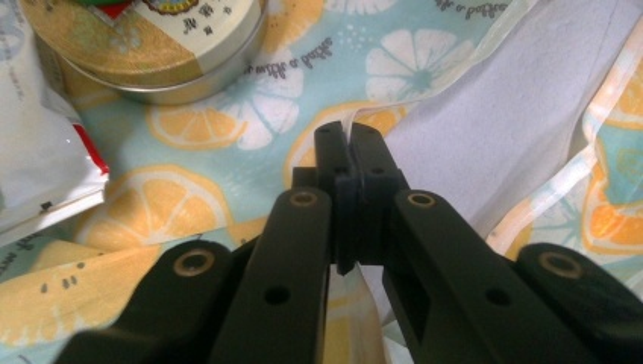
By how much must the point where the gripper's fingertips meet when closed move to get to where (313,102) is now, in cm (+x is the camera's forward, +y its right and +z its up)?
(0.7, -0.8, 2.3)

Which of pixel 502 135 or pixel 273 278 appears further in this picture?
pixel 502 135

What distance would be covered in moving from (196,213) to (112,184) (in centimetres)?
2.9

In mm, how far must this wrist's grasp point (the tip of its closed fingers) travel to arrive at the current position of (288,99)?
30

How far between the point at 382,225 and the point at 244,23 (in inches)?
2.79

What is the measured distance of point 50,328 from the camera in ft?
0.259

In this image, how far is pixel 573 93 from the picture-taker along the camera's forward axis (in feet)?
0.392

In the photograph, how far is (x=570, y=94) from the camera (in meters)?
0.119

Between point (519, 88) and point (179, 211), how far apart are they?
12.5cm

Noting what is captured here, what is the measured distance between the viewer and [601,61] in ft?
0.401

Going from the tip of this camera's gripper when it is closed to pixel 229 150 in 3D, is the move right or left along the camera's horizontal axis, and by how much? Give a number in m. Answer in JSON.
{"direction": "left", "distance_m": 0.035}

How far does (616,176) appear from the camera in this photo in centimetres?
11.4

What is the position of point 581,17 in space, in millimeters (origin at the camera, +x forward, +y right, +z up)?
(125, 100, 63)

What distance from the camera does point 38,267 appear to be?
3.74 inches

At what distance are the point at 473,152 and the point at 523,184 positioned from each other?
0.066 feet

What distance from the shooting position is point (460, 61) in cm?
11.9

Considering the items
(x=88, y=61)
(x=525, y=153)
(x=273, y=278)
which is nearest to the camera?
(x=273, y=278)

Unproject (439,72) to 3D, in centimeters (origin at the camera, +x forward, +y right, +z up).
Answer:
(11.8, 4.2, 4.0)

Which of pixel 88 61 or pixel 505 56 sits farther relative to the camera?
pixel 505 56

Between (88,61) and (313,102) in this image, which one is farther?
(313,102)

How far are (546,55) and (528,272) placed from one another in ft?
0.351

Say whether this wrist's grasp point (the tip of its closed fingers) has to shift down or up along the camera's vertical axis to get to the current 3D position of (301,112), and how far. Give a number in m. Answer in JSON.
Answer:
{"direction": "up", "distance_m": 0.019}

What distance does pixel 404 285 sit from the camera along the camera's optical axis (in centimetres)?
7.2

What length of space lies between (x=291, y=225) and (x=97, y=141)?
85mm

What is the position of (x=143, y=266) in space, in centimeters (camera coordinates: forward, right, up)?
(8.9, -4.8, -2.3)

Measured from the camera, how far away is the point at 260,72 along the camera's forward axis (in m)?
0.115

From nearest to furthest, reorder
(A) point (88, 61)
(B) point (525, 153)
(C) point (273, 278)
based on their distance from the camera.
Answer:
(C) point (273, 278)
(A) point (88, 61)
(B) point (525, 153)
